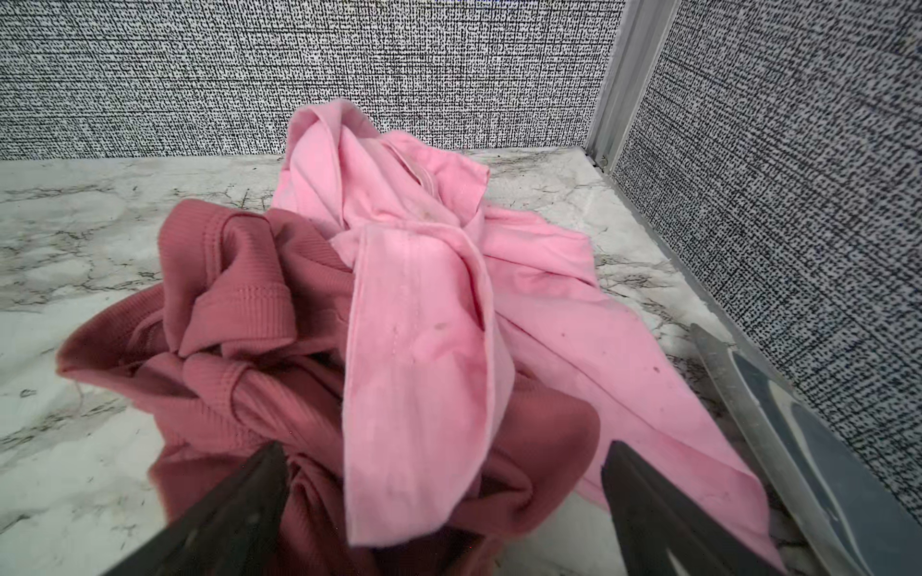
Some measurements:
Operator: Is the cloth seen at (257, 284) on the gripper's right or left side?
Robot: Left.
Operator: What's the approach distance from the fingertips to the cloth seen at (257, 284) (cm)?
Robot: 4.4 cm.
